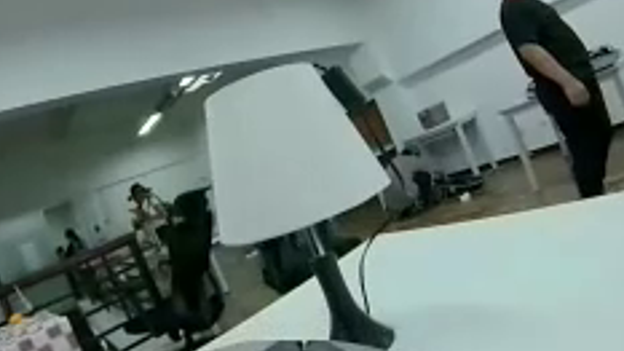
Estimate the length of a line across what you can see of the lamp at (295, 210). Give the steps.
Physical size ≈ 15.2 cm
Endpoints: (219, 219), (357, 204)
Size in pixels = sqrt((357 - 219)^2 + (219 - 204)^2) = 139 px
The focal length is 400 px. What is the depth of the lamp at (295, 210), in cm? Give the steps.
Depth = focal length * physical size / size in pixels = 400 * 15.2 / 139 = 43.7 cm
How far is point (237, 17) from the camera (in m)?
4.085
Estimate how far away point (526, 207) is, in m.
2.896
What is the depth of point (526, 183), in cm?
347.2
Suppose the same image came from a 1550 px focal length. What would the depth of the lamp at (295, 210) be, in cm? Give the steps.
Depth = focal length * physical size / size in pixels = 1550 * 15.2 / 139 = 169.5 cm
